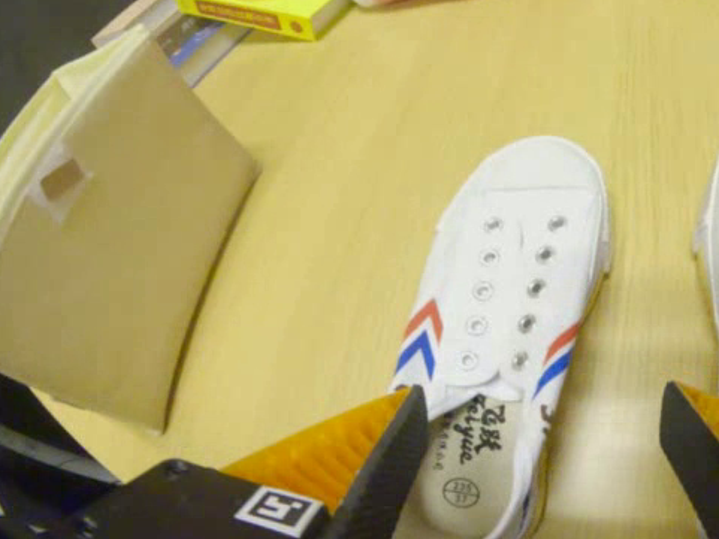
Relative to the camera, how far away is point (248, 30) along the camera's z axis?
636 mm

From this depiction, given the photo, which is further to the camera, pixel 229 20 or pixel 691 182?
pixel 229 20

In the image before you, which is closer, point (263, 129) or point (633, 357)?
point (633, 357)

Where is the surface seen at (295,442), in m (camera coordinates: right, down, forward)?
(-0.022, 0.054, 0.125)

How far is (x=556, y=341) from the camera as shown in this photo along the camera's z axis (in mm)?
163

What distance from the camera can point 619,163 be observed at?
243mm

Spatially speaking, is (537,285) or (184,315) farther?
(184,315)

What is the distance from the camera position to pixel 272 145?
1.393 ft

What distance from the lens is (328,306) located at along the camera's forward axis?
0.954 feet

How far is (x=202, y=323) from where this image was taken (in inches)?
13.57

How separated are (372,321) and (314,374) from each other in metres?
0.050

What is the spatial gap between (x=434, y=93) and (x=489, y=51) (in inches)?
2.77

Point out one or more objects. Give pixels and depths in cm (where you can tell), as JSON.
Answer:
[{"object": "clear strip", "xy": [196, 45]}, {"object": "round wooden table", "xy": [630, 53], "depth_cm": 28.7}, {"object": "storage box", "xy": [99, 232]}]

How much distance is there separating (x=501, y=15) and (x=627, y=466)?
0.438 m

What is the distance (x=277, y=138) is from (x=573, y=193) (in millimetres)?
307

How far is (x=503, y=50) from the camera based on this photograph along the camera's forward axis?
0.355m

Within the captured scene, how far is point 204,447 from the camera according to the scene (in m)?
0.290

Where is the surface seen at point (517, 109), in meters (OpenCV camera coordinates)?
(0.108, -0.129, 0.308)
